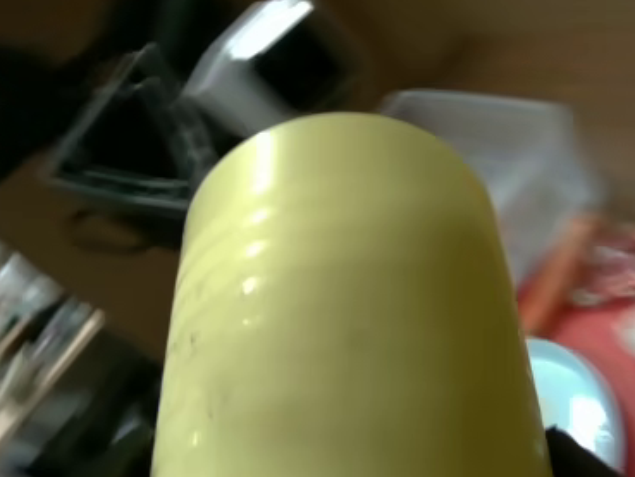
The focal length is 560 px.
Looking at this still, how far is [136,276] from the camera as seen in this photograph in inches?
34.88

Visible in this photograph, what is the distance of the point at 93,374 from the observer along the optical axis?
2.329 m

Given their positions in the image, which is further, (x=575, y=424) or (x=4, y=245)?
(x=4, y=245)

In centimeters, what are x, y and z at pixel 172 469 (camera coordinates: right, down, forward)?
(-2.0, 3.1, 7.6)

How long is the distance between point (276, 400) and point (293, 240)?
0.025 metres

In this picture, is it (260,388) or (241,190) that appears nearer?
(260,388)

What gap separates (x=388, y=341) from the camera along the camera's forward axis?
7.6 cm

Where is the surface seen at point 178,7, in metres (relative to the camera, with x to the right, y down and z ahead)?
(-0.076, -0.127, 0.314)

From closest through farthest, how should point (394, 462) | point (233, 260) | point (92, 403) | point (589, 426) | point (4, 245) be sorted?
1. point (394, 462)
2. point (233, 260)
3. point (589, 426)
4. point (4, 245)
5. point (92, 403)

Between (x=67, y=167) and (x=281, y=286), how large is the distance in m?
0.173

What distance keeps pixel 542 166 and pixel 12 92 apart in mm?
408

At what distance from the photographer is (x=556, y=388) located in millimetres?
432

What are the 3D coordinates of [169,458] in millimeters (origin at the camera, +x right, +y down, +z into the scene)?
(-20, 31, 78)

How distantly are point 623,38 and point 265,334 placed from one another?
2.384 feet

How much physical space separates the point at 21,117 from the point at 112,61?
0.056 m

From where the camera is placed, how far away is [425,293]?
8.1 centimetres

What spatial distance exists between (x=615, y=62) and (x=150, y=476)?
0.707 metres

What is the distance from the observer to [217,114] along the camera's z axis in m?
0.275

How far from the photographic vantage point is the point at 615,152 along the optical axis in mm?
553

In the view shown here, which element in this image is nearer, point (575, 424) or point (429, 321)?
point (429, 321)

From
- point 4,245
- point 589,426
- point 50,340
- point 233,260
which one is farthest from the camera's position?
point 50,340

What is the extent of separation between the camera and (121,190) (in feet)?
0.702

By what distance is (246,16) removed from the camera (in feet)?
1.041
